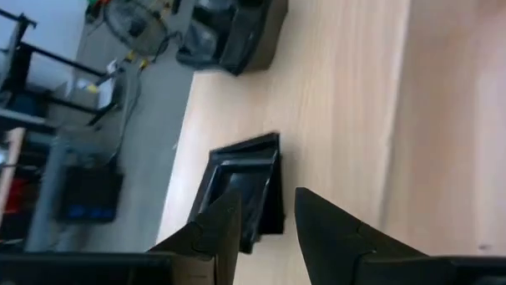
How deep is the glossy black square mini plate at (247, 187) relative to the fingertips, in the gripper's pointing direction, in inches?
Approx. 2.5 inches
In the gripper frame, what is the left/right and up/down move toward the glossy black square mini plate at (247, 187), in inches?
Left by 0.4 inches; down by 1.1 inches
